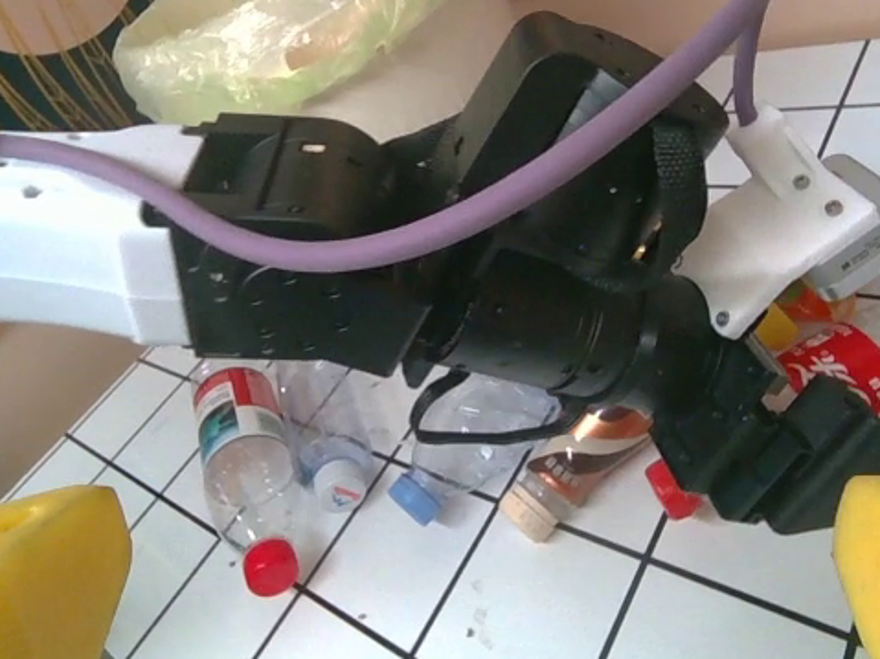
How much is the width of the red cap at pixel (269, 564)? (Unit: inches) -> 1.3 in
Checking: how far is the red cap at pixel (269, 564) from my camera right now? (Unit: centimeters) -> 43.4 cm
